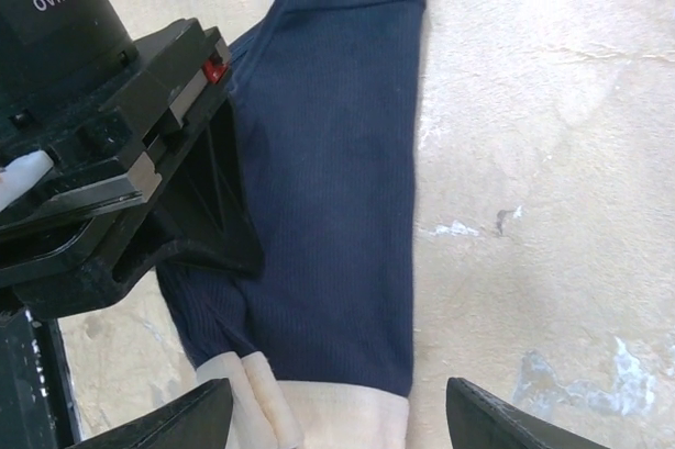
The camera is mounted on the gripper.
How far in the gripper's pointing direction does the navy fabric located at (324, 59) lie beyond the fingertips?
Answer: about 0.166 metres
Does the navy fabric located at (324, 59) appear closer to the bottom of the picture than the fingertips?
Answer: no
